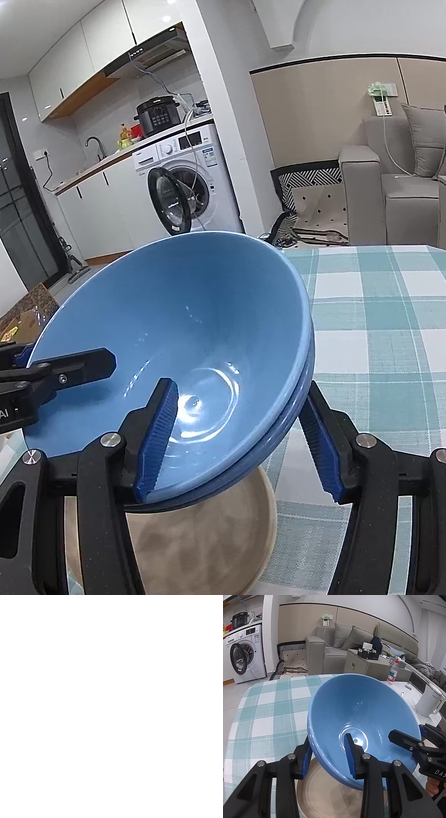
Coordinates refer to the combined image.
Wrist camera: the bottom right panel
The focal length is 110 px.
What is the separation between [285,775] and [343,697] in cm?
14.3

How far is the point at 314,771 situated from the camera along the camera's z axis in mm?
193

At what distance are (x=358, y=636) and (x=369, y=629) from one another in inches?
32.82

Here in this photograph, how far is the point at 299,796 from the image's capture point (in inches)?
5.31

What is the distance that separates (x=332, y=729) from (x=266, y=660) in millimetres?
1581

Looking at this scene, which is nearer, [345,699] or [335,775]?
[335,775]

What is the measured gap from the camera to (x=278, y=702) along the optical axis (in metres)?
0.36

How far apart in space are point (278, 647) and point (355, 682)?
1931 millimetres

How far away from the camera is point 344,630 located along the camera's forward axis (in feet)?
4.56

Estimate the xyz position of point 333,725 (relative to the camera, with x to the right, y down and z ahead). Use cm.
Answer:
(-0.2, 2.9, 16.0)

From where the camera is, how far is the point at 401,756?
124mm

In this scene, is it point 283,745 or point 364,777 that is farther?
point 283,745

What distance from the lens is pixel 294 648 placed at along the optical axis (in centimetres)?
163.5

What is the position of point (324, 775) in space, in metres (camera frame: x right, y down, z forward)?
(-0.021, 0.151, 0.196)

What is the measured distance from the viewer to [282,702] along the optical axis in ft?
1.20

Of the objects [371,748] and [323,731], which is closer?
[323,731]

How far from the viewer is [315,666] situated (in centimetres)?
128.8
